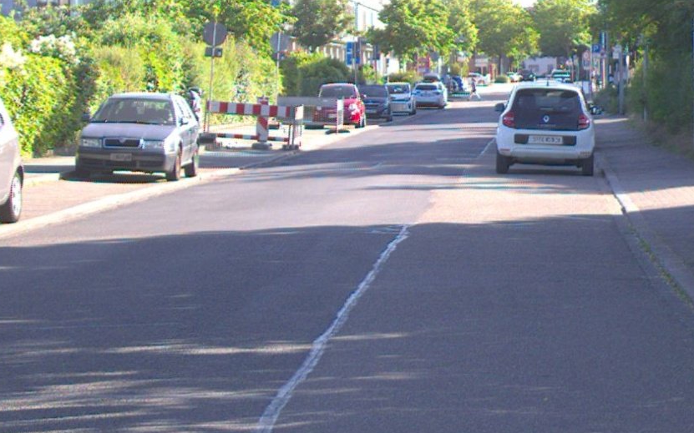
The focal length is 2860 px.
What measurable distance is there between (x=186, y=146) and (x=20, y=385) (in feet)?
111

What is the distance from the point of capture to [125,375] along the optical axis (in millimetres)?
14437

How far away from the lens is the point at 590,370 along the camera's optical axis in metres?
14.5

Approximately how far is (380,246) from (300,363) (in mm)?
9613

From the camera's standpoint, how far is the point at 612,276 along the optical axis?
20733mm

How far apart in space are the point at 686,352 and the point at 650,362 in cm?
59

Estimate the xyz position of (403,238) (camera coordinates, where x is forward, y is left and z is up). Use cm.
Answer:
(2568, -51, -19)

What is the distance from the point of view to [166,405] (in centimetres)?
1314

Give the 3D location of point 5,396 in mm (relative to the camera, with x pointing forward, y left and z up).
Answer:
(13644, 1615, -846)

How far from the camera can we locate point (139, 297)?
1923cm

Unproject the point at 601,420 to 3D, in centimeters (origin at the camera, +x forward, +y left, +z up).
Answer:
(1242, -111, -88)

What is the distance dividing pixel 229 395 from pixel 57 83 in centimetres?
4040

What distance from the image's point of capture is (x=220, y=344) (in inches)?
627

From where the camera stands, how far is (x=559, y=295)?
19.1 meters

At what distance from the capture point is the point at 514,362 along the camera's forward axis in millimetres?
14853

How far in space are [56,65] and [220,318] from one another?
1429 inches

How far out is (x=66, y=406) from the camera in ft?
43.3

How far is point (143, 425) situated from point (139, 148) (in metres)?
35.3
